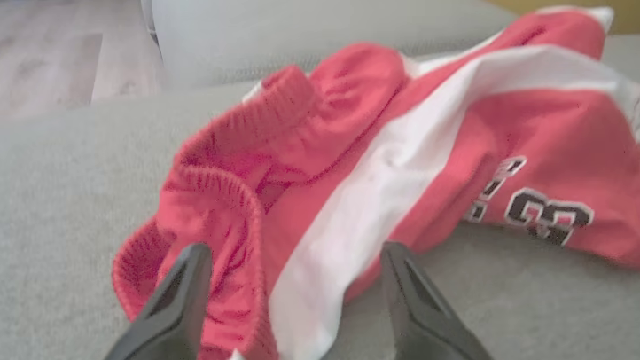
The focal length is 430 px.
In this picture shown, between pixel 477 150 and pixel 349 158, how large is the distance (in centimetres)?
5.3

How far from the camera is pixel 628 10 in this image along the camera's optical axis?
2.284 ft

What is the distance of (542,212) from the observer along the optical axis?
17.7 centimetres

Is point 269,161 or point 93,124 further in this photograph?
point 93,124

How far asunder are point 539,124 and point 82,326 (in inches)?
8.07

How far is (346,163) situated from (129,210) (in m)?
0.114

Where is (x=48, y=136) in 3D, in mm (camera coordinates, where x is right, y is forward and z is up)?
(-191, 296, 31)

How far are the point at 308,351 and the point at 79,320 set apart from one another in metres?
0.090

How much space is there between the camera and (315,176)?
0.177 meters

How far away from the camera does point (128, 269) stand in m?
0.149

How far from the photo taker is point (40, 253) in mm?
189

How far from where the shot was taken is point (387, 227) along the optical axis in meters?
0.157

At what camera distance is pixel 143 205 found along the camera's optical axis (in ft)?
0.715

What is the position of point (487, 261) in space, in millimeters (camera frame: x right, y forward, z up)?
(71, 186, -35)

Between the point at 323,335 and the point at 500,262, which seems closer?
the point at 323,335

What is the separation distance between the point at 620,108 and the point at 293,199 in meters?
0.156

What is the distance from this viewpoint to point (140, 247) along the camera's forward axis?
6.07 inches

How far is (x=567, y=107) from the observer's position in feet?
0.638

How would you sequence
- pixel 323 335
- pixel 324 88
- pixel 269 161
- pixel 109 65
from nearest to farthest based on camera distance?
pixel 323 335 → pixel 269 161 → pixel 324 88 → pixel 109 65

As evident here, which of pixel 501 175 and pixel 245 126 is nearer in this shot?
pixel 245 126

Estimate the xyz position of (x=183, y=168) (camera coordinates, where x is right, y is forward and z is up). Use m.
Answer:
(-0.048, 0.152, 0.004)

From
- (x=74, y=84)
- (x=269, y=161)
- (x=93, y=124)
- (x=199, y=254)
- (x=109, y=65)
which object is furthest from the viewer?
(x=109, y=65)

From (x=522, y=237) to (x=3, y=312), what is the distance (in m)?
0.222
